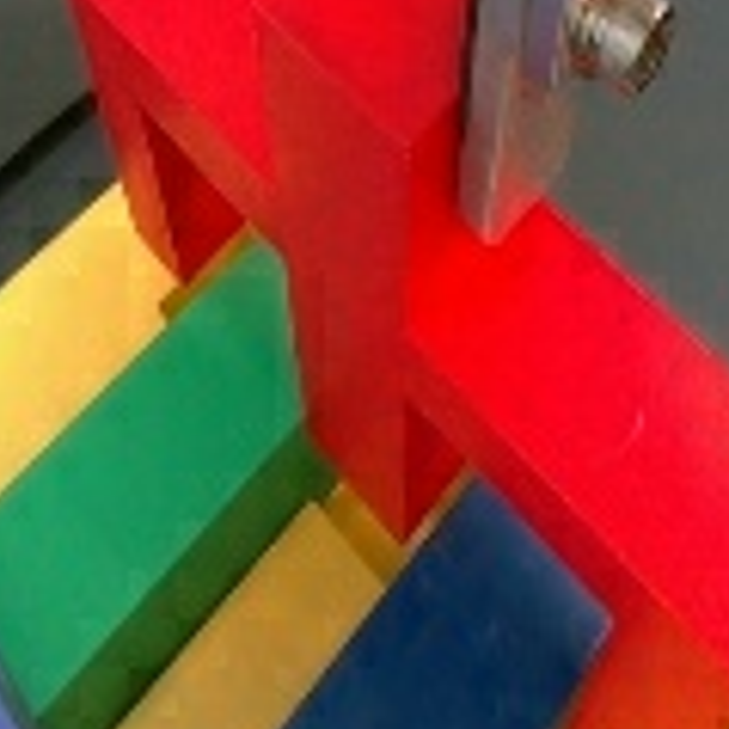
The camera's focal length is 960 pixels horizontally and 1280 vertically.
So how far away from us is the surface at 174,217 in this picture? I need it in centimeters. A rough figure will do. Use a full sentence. Looking through the camera, the surface at 174,217 is about 23 cm away.
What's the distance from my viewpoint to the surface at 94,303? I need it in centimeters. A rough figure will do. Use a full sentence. The surface at 94,303 has a depth from the camera of 26 cm.
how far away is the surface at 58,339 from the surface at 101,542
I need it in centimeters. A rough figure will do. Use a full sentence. The actual distance between the surface at 101,542 and the surface at 58,339 is close to 7 cm.
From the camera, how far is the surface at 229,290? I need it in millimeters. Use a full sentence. The surface at 229,290 sits 229 mm from the camera.
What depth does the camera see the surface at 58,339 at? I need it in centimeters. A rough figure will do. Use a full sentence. In camera coordinates, the surface at 58,339 has a depth of 26 cm.
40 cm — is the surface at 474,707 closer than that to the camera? Yes.
